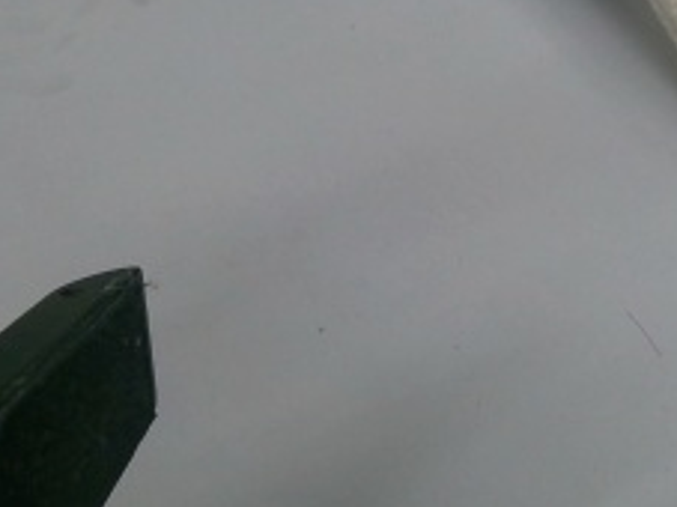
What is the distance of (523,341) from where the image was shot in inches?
6.28

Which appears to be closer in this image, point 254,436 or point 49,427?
point 49,427

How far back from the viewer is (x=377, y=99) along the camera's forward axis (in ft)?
0.692

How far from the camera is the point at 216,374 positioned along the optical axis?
0.531ft

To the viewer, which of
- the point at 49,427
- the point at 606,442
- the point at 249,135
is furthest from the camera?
the point at 249,135

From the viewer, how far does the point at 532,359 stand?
0.157 m

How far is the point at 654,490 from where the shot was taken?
0.138m

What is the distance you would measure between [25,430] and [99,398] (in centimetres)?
1.4

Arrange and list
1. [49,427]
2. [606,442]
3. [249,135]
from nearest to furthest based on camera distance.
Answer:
1. [49,427]
2. [606,442]
3. [249,135]

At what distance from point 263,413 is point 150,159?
92 millimetres

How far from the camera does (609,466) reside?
141 mm

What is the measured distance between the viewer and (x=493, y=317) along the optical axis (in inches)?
6.46

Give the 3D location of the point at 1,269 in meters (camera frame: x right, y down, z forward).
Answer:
(-0.094, 0.005, 0.184)

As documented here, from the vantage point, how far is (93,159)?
8.09 inches

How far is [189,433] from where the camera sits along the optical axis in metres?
0.154

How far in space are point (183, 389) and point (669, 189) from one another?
14.5 centimetres

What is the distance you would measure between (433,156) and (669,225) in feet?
0.228

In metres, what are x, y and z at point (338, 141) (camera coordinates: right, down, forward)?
(0.000, -0.035, 0.202)

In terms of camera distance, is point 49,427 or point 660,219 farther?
point 660,219

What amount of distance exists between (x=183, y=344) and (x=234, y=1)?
0.141 m

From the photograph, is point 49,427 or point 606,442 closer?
point 49,427

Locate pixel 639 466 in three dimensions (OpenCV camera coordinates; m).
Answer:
(0.067, 0.048, 0.141)

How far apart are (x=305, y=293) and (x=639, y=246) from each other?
92 millimetres
